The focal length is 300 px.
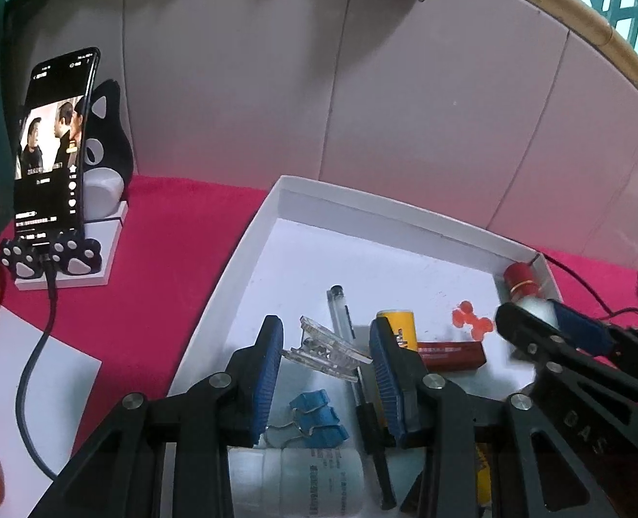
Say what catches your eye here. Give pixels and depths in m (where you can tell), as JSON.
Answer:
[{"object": "clear plastic clip", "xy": [328, 356]}, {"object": "white tray", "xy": [379, 209], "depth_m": 0.232}, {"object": "white bottle", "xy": [309, 482], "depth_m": 0.096}, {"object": "pen", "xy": [339, 308], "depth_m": 0.196}, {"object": "stand", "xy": [105, 252], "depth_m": 0.189}, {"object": "red box", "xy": [450, 355], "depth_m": 0.172}]

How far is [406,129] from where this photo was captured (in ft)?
0.76

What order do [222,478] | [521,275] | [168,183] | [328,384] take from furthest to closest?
[168,183]
[521,275]
[328,384]
[222,478]

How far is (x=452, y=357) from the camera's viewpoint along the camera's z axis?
0.17m

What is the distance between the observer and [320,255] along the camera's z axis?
0.23 meters

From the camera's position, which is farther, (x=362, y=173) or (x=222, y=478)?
(x=362, y=173)

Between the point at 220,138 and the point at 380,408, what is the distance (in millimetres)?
247

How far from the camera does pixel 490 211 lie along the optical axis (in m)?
0.28

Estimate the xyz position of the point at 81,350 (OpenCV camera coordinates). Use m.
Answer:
(-0.158, 0.061, 0.145)

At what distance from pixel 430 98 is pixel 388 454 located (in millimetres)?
257

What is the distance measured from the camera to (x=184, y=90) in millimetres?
211

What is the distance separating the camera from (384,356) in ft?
0.29

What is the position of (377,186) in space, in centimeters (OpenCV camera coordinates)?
(5.6, -6.8, 27.4)

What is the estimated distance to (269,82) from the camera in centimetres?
20.8

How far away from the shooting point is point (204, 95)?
8.49 inches

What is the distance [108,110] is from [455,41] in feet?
0.91

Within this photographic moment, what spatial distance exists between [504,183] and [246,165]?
25.8 cm

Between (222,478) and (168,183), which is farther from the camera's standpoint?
(168,183)
